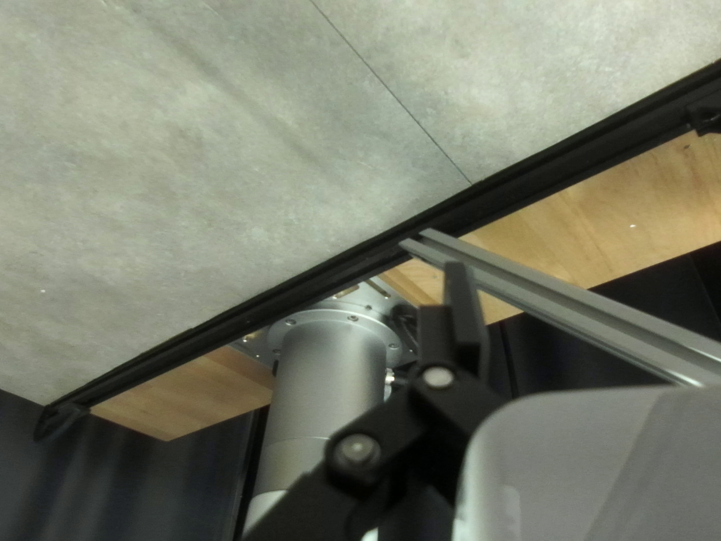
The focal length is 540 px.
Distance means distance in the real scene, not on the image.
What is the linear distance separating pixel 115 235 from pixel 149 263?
0.117 ft

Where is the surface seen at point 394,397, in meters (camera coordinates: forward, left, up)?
(0.109, -0.007, -0.026)

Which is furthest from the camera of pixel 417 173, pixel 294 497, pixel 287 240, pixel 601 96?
pixel 287 240

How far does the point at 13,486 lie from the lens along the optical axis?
708mm

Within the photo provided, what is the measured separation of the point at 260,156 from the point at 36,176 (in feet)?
0.522

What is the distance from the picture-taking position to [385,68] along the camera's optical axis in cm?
29.2

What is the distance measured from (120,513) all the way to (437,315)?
82.5 centimetres

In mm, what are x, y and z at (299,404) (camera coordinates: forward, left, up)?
(424, 47, -105)

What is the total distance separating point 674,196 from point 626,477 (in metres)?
0.326

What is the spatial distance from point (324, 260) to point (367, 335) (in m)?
0.089

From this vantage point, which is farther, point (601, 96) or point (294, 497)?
point (601, 96)

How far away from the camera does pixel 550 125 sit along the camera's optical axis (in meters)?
0.308

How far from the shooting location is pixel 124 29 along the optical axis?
0.952 ft

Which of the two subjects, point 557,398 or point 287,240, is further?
point 287,240

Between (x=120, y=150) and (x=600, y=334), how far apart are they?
1.002 ft

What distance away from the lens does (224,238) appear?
1.359ft

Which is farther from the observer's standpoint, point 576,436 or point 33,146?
point 33,146

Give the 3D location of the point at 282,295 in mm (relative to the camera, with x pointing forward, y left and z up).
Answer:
(448, 64, -21)

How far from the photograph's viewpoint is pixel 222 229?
40.5cm

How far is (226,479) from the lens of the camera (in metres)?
0.934

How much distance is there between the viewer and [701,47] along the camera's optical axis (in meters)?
0.262

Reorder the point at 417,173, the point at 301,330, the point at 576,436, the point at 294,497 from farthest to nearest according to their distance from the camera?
the point at 301,330
the point at 417,173
the point at 294,497
the point at 576,436

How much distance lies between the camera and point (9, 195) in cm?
39.6
